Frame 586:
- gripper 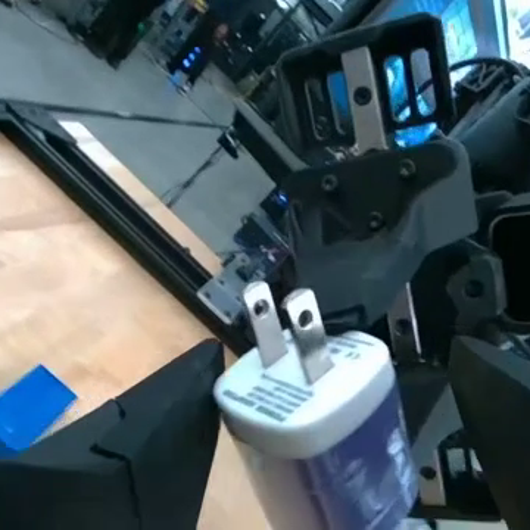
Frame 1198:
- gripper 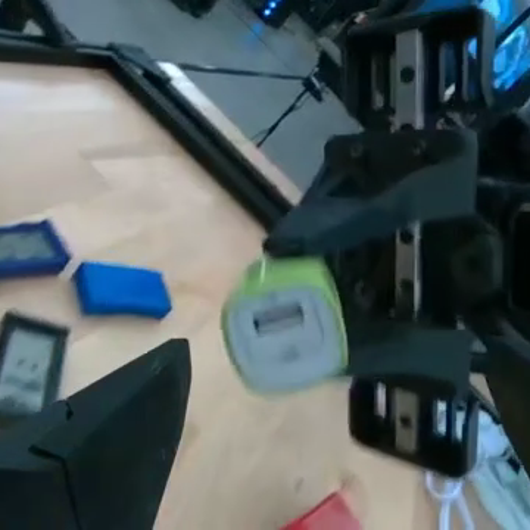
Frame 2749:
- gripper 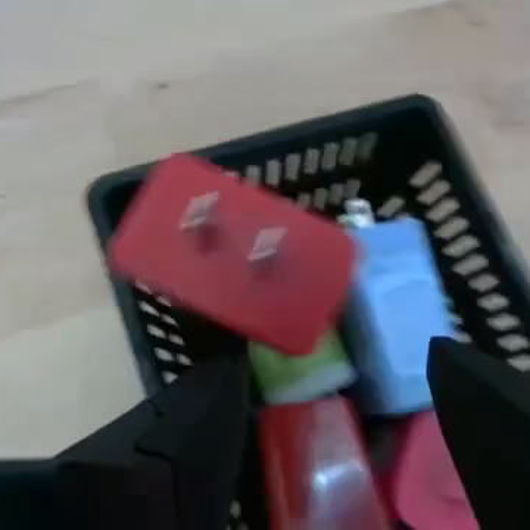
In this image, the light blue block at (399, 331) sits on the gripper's right.
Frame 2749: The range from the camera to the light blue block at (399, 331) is 14.1 centimetres.
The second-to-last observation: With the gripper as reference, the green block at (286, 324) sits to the left.
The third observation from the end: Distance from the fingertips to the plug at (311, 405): 2.9 centimetres.
